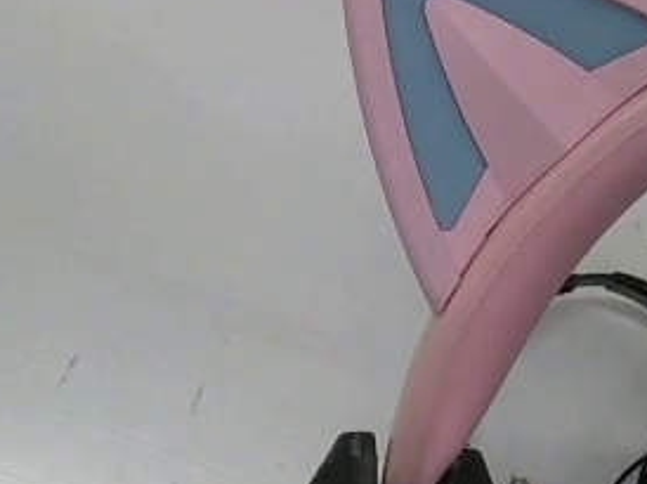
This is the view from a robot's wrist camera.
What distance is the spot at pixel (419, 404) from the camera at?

12.0 cm

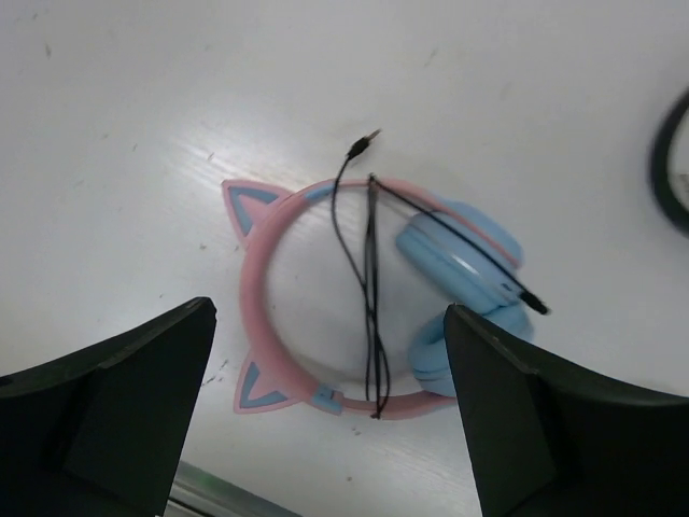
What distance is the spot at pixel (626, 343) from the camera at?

34.5 cm

